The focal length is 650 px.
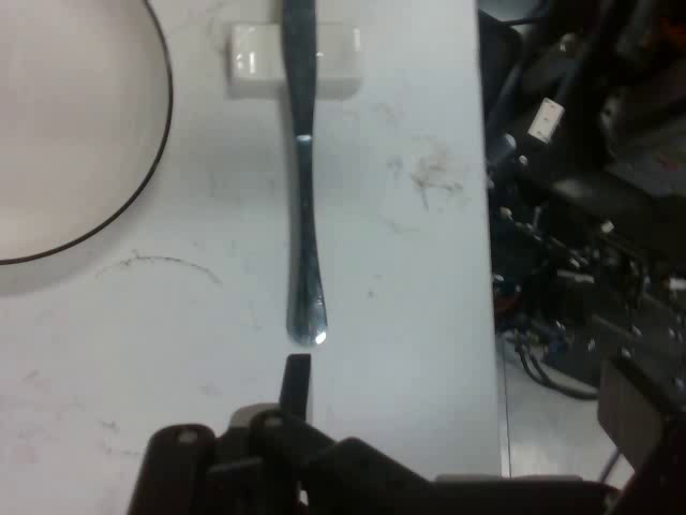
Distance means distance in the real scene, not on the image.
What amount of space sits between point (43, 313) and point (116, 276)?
0.136 ft

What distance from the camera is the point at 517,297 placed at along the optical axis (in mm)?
755

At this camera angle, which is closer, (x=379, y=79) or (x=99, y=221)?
(x=99, y=221)

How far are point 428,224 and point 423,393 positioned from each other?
9.5 centimetres

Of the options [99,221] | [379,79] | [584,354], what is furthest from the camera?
[584,354]

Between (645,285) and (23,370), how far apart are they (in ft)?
2.027

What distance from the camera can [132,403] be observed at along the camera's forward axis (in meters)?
0.346

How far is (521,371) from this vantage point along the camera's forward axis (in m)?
1.031

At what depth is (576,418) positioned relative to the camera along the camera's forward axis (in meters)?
1.037

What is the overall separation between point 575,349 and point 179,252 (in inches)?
22.97

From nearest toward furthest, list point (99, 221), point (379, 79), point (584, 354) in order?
point (99, 221) → point (379, 79) → point (584, 354)

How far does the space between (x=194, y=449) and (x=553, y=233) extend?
644mm

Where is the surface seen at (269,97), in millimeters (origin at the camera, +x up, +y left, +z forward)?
(88, 41, 357)

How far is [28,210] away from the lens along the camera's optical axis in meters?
0.340

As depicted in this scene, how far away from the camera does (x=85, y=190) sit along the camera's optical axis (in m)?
0.343

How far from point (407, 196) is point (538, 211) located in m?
0.372

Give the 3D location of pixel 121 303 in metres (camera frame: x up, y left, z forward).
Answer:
(-0.025, 0.118, 0.347)

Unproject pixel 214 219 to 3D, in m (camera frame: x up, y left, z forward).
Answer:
(0.020, 0.070, 0.353)

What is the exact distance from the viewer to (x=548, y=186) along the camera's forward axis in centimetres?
66.3

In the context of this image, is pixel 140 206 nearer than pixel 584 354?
Yes

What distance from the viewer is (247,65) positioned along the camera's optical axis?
34.4 cm

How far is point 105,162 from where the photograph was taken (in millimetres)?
345
